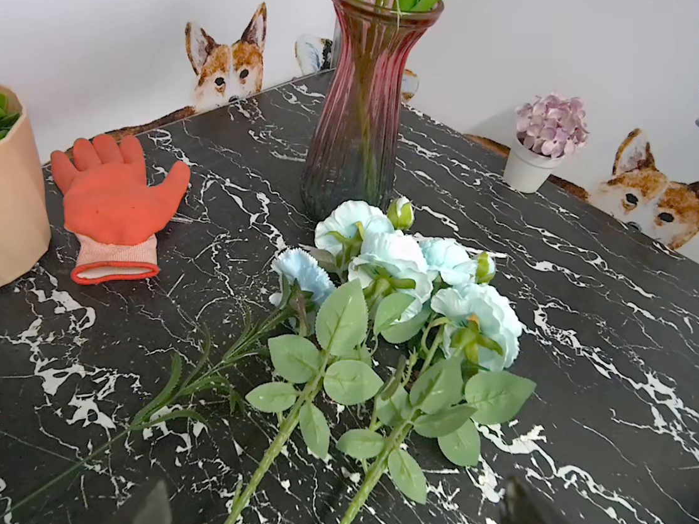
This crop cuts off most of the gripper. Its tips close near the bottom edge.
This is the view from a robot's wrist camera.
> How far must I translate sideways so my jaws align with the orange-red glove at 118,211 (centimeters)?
20.8 cm left to line up with the orange-red glove at 118,211.
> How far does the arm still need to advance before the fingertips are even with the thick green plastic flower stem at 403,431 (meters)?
0.150 m more.
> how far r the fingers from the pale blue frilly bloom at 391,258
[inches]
About 10.1 in straight-line.
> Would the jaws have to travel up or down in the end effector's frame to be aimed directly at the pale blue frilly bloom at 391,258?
In the end effector's frame, the vertical direction toward the pale blue frilly bloom at 391,258 is down.
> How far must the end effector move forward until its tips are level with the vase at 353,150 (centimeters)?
Still 34.2 cm.
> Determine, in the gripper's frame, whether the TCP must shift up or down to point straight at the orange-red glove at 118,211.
In the gripper's frame, pointing straight at the orange-red glove at 118,211 requires the gripper to move down.
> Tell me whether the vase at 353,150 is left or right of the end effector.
For the vase at 353,150, it's right.
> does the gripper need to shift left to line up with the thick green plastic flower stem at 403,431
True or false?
false
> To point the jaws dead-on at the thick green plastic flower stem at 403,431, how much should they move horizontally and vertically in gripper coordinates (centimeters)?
To line the gripper up with the thick green plastic flower stem at 403,431 in its own frame, it should move 4.5 cm right and 14.4 cm down.
